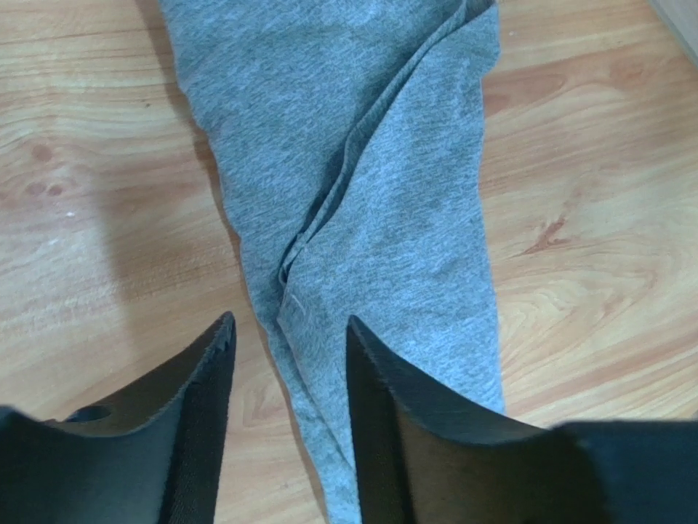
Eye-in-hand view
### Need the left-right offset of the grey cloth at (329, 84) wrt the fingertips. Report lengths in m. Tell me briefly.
Just about 0.012 m to the right.

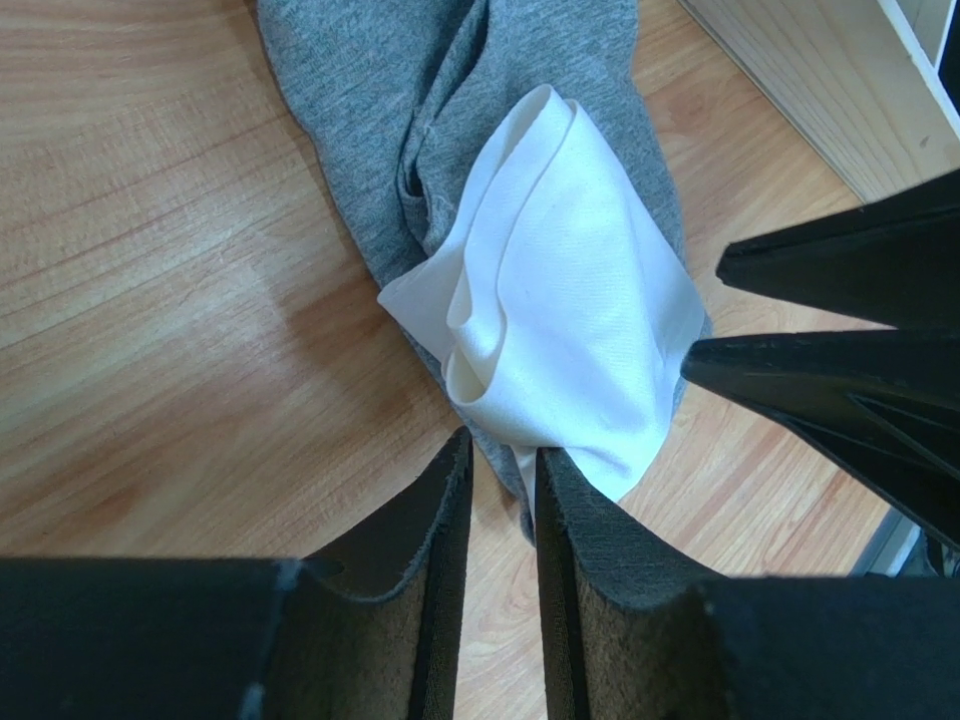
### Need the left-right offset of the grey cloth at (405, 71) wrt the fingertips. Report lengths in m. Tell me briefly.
Just about 0.020 m to the left.

